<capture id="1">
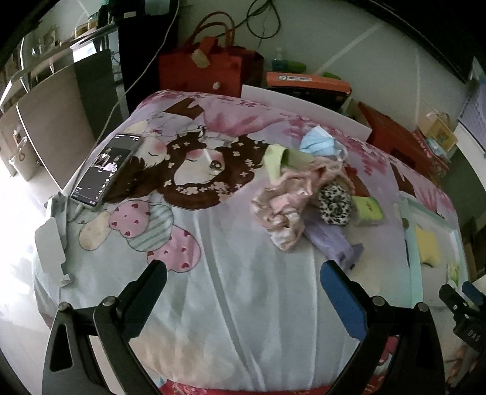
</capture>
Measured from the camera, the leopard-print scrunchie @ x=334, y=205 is 217mm away.
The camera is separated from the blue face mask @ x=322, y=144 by 273mm.
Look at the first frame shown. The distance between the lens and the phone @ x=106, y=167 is 245mm.
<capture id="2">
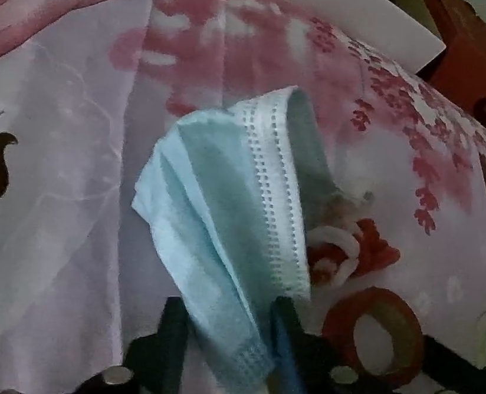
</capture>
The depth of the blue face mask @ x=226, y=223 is 110mm.
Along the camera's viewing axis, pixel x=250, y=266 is 112mm out.
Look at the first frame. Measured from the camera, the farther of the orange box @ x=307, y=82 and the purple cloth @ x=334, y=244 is the orange box.
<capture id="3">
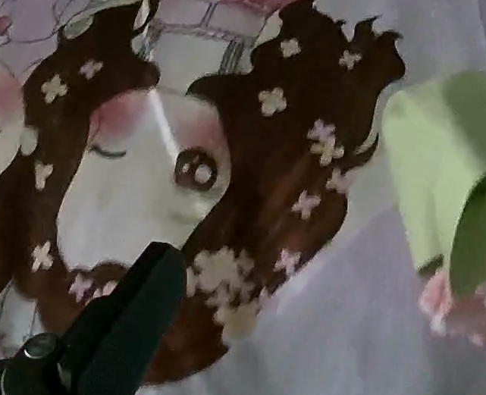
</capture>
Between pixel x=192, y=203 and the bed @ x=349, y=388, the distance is 92mm.
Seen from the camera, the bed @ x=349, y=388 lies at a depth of 158mm.
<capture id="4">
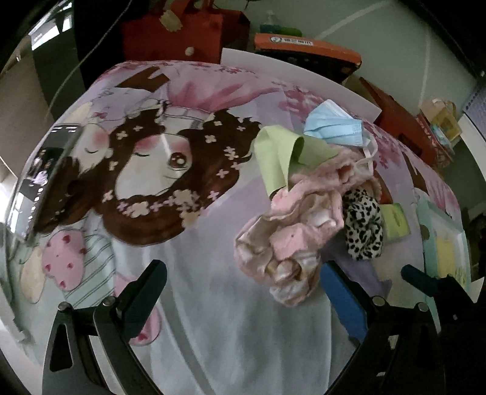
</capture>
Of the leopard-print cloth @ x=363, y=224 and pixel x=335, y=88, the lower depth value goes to the leopard-print cloth @ x=363, y=224.
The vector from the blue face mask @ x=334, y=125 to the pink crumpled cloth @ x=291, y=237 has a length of 149mm.
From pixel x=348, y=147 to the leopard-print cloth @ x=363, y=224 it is 89mm.
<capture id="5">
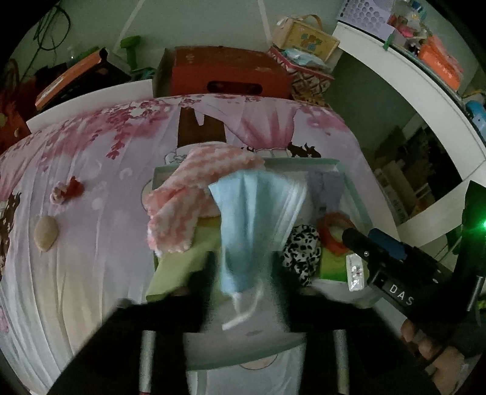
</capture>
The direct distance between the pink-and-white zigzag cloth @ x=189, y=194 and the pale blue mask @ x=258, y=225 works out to 69mm.
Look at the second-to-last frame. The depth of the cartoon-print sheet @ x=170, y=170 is 166mm.
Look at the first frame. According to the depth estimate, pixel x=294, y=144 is 349mm from the camera.
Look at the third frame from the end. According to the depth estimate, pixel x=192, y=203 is 188mm from the camera.
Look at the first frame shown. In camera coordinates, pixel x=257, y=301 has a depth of 185mm.
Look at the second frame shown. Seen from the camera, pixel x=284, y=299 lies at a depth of 116mm.
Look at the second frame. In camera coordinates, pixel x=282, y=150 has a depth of 103mm.
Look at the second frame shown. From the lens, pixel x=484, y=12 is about 512mm away.
